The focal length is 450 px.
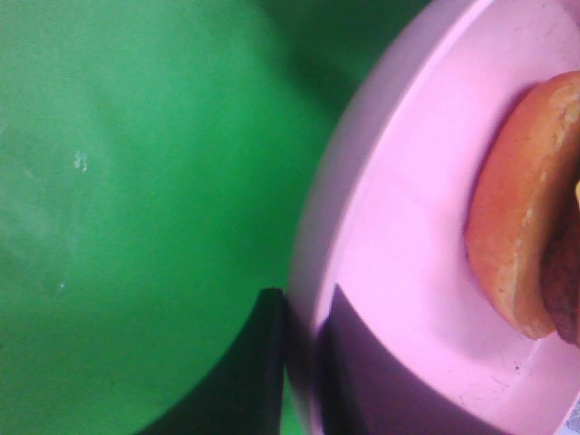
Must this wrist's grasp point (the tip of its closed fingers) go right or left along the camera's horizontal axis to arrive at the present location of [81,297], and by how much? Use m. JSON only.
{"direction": "left", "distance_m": 0.083}

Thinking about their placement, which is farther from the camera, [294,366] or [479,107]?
[479,107]

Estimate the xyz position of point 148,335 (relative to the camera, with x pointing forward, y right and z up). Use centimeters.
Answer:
(20.4, -6.3, -6.1)

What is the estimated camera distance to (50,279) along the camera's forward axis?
0.173 metres

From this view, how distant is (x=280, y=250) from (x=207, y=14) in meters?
0.121

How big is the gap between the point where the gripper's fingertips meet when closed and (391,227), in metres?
0.041

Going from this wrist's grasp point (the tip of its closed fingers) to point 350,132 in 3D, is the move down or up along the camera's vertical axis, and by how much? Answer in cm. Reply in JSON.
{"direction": "up", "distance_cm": 4.6}

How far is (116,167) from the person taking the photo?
181 mm

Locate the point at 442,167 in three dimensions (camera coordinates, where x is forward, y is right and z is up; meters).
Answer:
(0.144, 0.048, 0.010)

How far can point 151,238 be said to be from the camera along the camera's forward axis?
0.196m

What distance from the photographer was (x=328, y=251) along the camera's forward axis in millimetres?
92

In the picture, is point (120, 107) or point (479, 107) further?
point (120, 107)

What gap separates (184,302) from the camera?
0.212 meters

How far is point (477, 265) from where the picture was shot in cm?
15.7

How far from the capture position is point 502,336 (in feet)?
0.578

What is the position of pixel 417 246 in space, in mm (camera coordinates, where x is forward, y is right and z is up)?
(147, 41, -15)

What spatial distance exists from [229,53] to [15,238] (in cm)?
11.4

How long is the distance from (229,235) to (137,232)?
4.6cm

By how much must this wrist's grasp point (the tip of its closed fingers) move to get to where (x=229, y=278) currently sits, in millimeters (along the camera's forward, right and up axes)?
(106, -30, -8)

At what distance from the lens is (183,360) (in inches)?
8.45

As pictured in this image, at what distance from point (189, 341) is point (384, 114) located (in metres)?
0.167

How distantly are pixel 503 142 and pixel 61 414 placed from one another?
19.8 cm

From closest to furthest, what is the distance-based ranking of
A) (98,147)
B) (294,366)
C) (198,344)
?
(294,366), (98,147), (198,344)

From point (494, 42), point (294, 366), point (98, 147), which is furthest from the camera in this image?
point (98, 147)

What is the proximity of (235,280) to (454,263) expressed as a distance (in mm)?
111

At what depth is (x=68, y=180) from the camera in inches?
6.72

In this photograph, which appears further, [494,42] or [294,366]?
[494,42]
